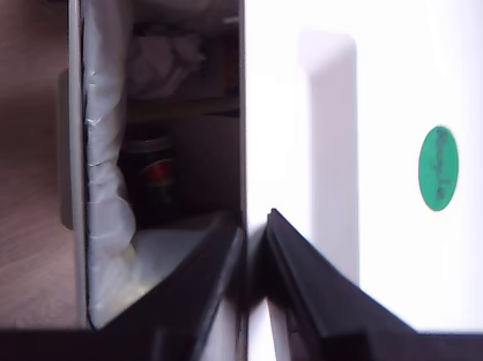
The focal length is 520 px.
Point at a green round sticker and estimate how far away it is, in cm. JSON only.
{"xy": [437, 167], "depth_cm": 20.3}
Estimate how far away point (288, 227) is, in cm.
11.6
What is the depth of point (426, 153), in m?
0.198
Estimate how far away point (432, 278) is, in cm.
20.2
